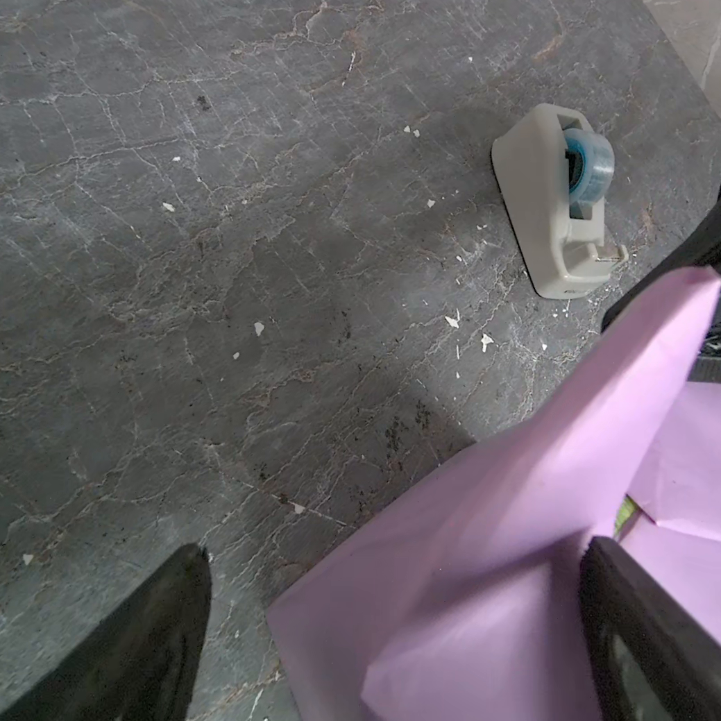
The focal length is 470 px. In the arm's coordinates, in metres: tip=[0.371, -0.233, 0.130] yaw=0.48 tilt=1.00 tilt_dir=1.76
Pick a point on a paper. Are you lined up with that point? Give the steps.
Paper: pixel (524, 599)
Spot straight below the gripper: (275, 571)
Error right in the picture ~ 0.017 m
Error up in the picture ~ -0.003 m
Picture right, in the arm's axes = (cos(yaw), sin(yaw)) = (cos(0.48), sin(0.48)) = (0.887, 0.462)
Picture up, in the arm's axes = (-sin(yaw), cos(yaw)) = (-0.462, 0.887)
Move = error right * picture right + error up * picture up = 0.017 * (0.887, 0.462) + (-0.003) * (-0.462, 0.887) = (0.016, 0.005) m
New position = tip + move = (0.371, -0.233) + (0.016, 0.005) = (0.387, -0.228) m
Length of the move = sqrt(0.016**2 + 0.005**2) = 0.017 m
Lined up (within 0.02 m)? 0.017 < 0.02, so yes
